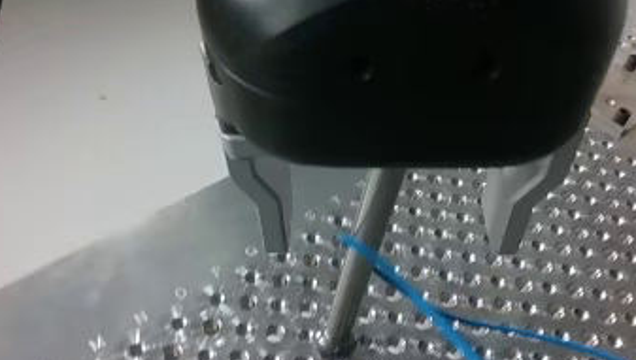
the upright post near [353, 266] distance from viewpoint: 215 millimeters
the spot at [631, 166] distance from the upright post near [353, 266]: 258 millimeters
the spot at [204, 357] z-depth: 249 millimeters
